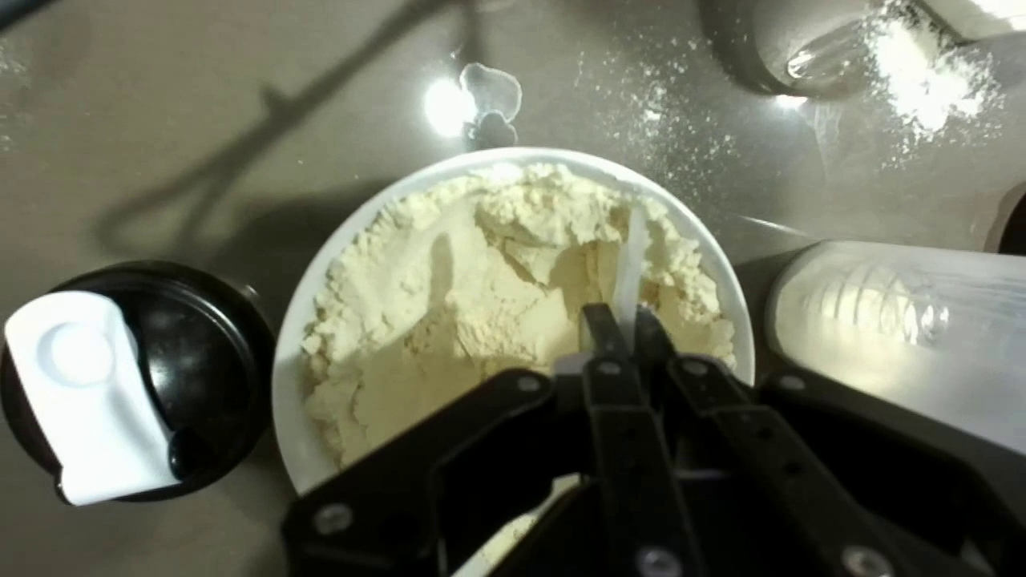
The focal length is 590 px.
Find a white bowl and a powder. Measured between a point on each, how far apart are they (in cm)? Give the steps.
White bowl: at (311, 466), depth ≈ 19.0 cm
Powder: at (465, 281), depth ≈ 21.3 cm
Offset across the image ≈ 7.7 cm
Depth offset = 21.3 − 19.0 = 2.3 cm
Distance = √(offset across the image² + depth offset²) = √(7.7² + 2.3²) = 8.0 cm
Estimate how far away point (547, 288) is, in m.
0.237
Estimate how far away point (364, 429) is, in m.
0.196
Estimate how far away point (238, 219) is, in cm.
23.6
